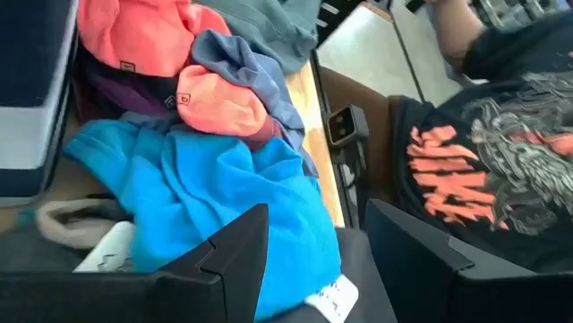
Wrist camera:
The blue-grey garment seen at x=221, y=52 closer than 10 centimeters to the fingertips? no
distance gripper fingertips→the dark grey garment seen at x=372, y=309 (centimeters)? ~15.4 centimeters
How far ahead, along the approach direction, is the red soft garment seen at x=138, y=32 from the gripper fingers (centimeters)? ~12.8 centimeters
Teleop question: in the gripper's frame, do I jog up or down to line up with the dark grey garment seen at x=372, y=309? down
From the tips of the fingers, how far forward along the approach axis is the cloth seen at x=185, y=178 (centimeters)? ~8.1 centimeters
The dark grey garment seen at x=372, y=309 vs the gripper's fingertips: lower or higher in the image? lower
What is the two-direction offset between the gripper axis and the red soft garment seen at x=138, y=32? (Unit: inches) 4.6 inches left / 2.9 inches up
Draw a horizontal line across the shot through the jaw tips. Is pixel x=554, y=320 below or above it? below
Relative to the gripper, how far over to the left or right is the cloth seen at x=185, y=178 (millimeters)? 79 millimeters left
